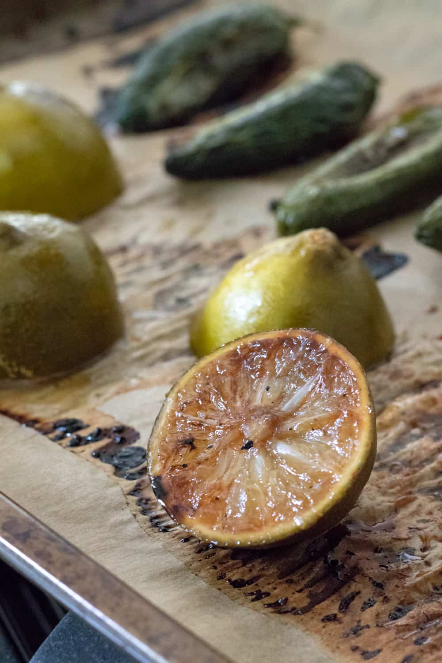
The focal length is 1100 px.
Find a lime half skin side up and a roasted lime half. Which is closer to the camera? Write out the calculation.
Lime half skin side up: pixel (297, 298), depth ≈ 26.9 cm
Roasted lime half: pixel (265, 440), depth ≈ 22.1 cm
Compare the depths: 22.1 < 26.9
Answer: roasted lime half
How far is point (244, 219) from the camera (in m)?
0.369
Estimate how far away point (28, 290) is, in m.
0.275
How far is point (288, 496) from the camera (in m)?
0.214
